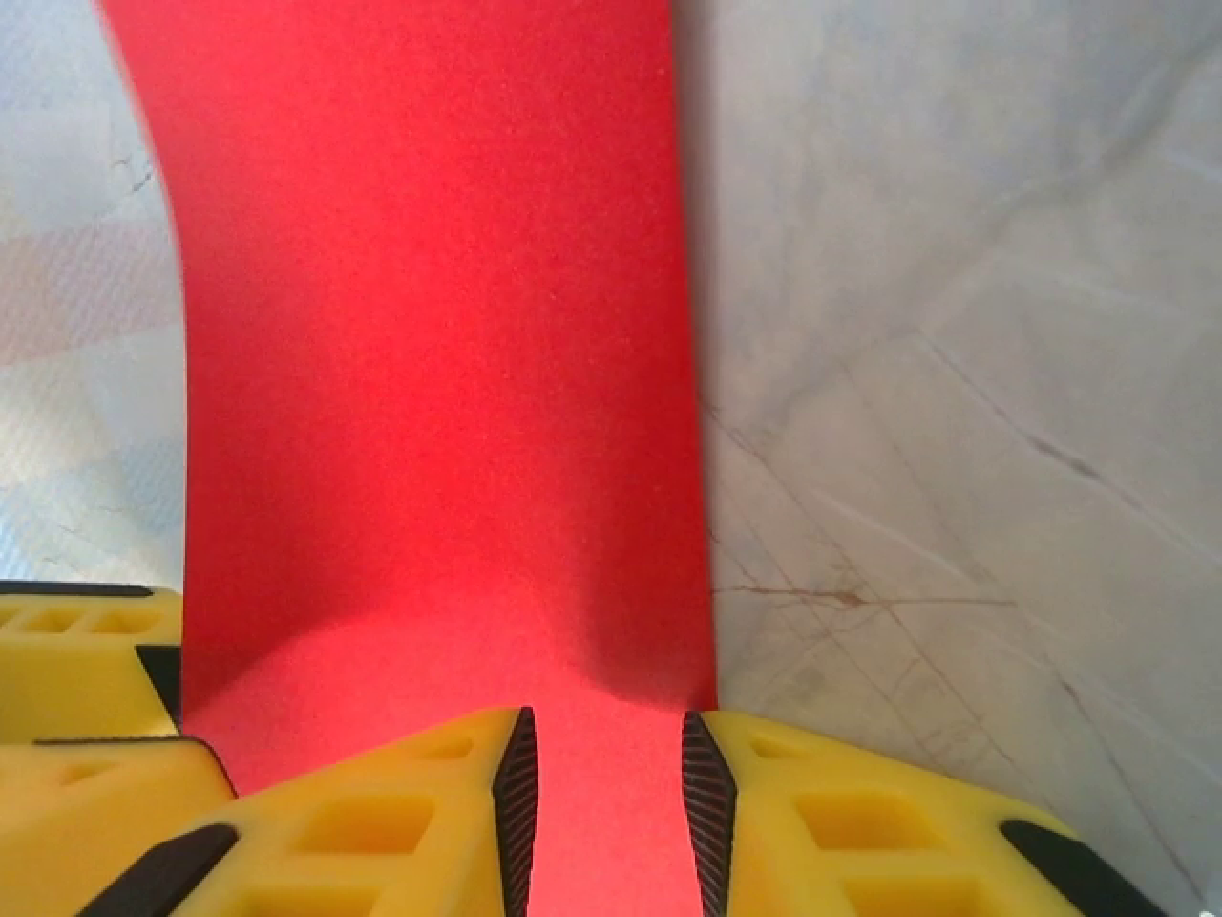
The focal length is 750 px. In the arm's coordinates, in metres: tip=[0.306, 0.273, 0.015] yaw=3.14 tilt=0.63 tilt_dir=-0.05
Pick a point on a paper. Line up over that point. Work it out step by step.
Paper: pixel (421, 344)
Going straight down, the gripper lands at: (628, 729)
Gap right in the image ≈ -0.030 m
Gap up in the image ≈ 0.046 m
Image right, in the arm's axes = (cos(yaw), sin(yaw)) = (cos(3.14), sin(3.14)) = (-1.000, 0.002)
Image up, in the arm's axes = (-sin(yaw), cos(yaw)) = (-0.002, -1.000)
Move = gap right × image right + gap up × image up = -0.030 × (-1.000, 0.002) + 0.046 × (-0.002, -1.000) = (0.030, -0.046) m
Target = tip + move = (0.306, 0.273) + (0.030, -0.046) = (0.336, 0.227) m
Distance to move = √(0.030² + (-0.046)²) = 0.055 m
Already lined up (within 0.02 m)? 0.055 ≥ 0.02, so no
